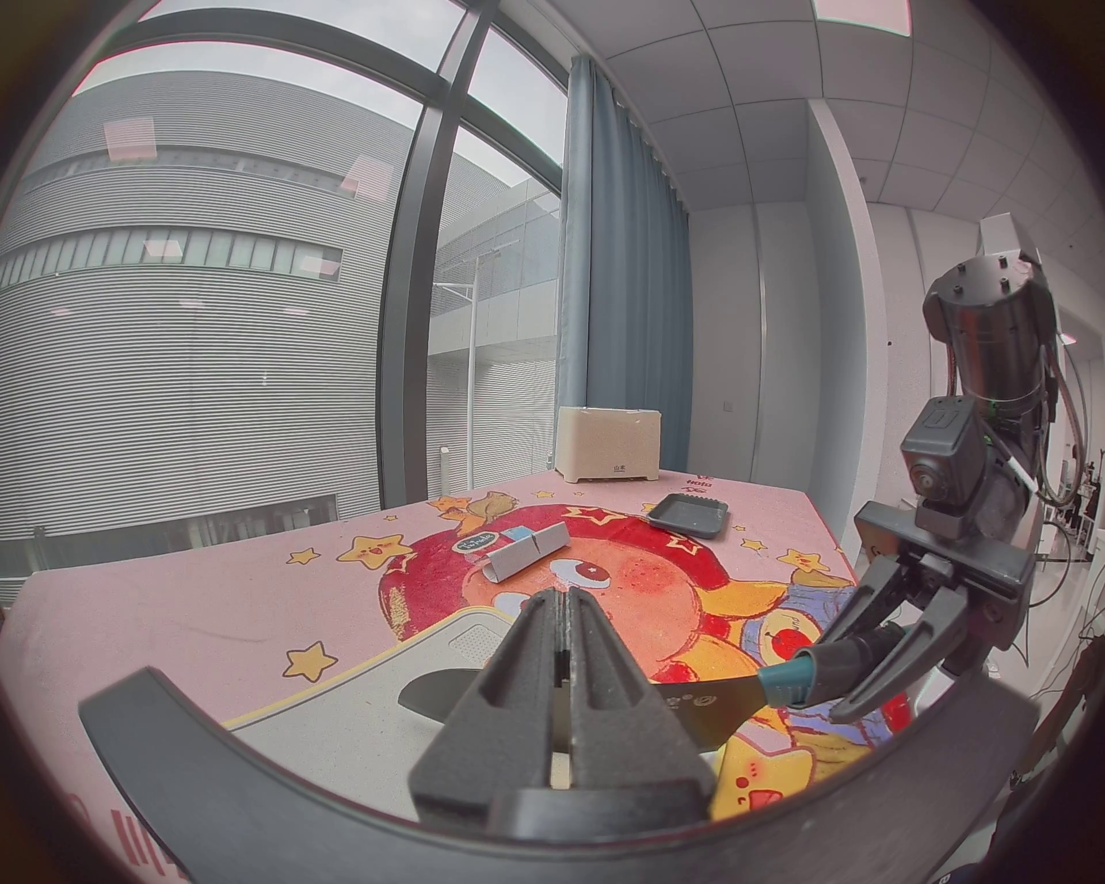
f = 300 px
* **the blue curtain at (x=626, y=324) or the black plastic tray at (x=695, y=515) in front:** the black plastic tray
